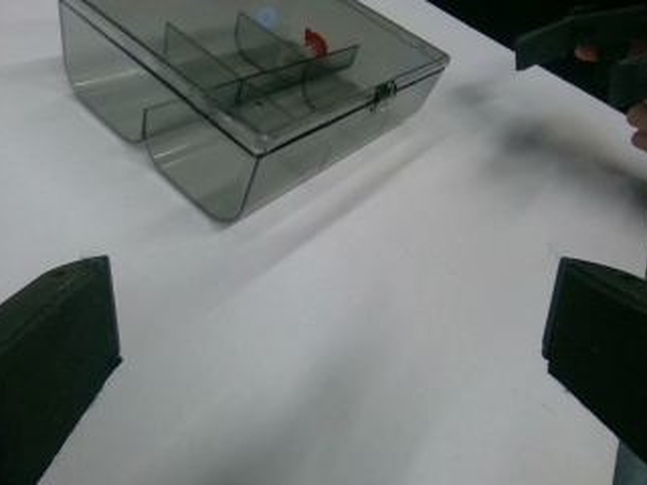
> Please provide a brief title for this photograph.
Transparent Compartment Box on White Surface
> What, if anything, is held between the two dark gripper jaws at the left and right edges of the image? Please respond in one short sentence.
Nothing is held between the two gripper jaws.
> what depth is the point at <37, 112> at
about 199 mm
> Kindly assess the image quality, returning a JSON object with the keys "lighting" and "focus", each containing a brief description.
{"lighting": "dim, with soft shadows on the white surface", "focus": "slightly soft"}
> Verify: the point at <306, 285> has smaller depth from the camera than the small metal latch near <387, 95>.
yes
